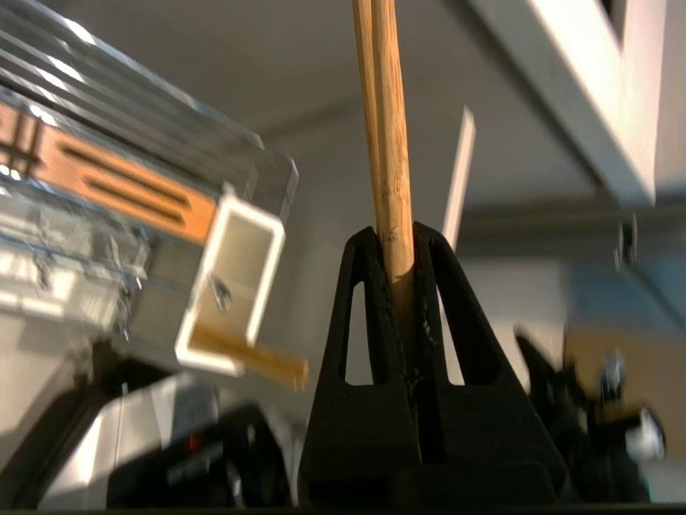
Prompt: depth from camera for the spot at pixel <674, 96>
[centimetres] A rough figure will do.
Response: 59 centimetres

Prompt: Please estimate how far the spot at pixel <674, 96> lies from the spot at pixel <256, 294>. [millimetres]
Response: 592 millimetres

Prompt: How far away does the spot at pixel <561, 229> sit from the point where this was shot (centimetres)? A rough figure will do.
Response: 71 centimetres

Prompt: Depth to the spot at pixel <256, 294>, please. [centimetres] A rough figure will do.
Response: 50 centimetres

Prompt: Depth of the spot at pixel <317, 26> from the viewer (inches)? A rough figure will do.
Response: 18 inches

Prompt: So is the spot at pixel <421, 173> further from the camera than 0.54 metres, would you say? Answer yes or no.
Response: no

